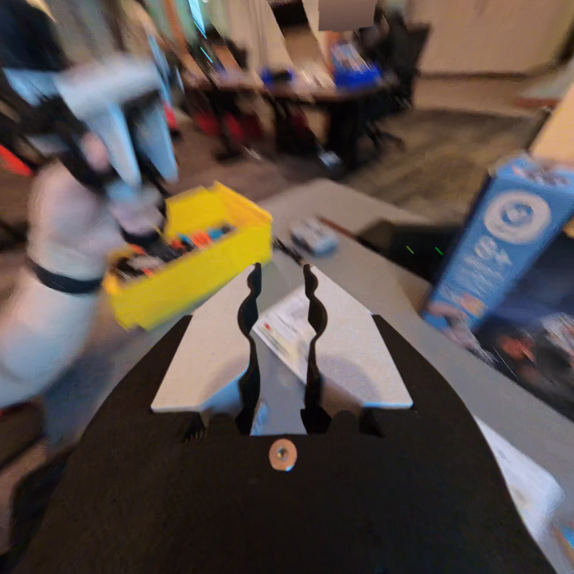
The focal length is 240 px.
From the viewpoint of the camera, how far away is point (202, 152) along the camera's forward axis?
3364 mm

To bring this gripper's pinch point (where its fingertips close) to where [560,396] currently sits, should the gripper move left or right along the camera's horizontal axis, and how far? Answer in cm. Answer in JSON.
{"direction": "right", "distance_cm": 29.5}

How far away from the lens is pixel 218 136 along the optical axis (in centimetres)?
389.6

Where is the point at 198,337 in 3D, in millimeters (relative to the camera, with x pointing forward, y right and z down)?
(84, -31, 18)

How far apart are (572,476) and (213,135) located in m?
4.767

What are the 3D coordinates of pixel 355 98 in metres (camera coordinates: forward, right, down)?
(1.962, 0.554, -1.536)

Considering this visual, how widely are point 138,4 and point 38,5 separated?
2.357 m

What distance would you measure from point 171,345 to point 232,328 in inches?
0.82

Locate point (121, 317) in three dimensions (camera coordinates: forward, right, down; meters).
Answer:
(0.358, -0.247, 0.045)

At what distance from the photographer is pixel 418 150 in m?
2.700

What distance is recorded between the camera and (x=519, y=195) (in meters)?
0.203

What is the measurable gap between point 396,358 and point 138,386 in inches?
3.04

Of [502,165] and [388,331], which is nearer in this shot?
[388,331]

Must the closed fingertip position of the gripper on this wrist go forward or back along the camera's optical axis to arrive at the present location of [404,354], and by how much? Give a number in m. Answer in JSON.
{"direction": "back", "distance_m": 0.076}

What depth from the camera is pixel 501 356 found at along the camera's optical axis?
0.293m

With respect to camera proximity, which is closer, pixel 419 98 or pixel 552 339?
pixel 552 339

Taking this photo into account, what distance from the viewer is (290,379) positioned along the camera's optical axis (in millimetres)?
326

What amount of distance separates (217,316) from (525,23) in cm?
778.9

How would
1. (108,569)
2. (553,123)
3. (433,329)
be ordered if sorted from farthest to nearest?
(433,329) → (553,123) → (108,569)

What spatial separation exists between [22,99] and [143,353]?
313 mm

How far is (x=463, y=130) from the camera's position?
2997mm

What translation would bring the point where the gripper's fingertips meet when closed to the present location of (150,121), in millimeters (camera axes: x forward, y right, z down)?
(19, -96, -105)

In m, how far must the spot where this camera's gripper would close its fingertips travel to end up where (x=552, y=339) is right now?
0.282

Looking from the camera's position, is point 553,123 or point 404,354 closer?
point 404,354

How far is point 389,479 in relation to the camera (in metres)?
0.047

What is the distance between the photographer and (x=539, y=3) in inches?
164.28

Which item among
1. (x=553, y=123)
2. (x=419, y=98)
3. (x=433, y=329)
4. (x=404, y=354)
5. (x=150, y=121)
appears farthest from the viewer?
(x=419, y=98)
